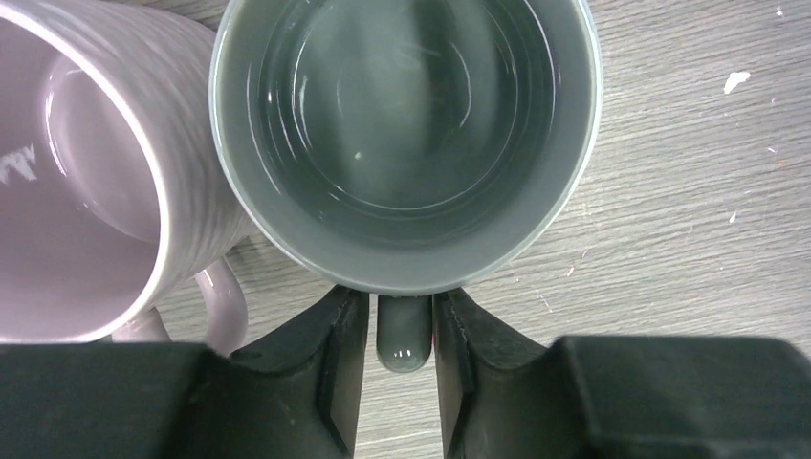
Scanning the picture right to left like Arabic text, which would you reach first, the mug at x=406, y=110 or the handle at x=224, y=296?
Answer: the mug
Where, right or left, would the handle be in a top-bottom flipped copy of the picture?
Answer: left
